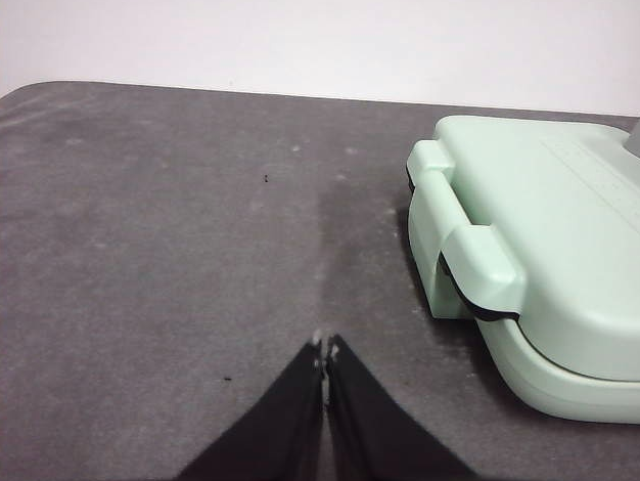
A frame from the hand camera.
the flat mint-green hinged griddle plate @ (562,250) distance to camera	223 millimeters.
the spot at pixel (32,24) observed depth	601 millimeters.
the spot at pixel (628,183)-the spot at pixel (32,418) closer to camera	The spot at pixel (32,418).
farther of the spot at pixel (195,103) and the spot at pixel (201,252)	The spot at pixel (195,103).
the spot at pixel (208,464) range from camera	70 millimeters.
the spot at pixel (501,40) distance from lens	656 millimeters.
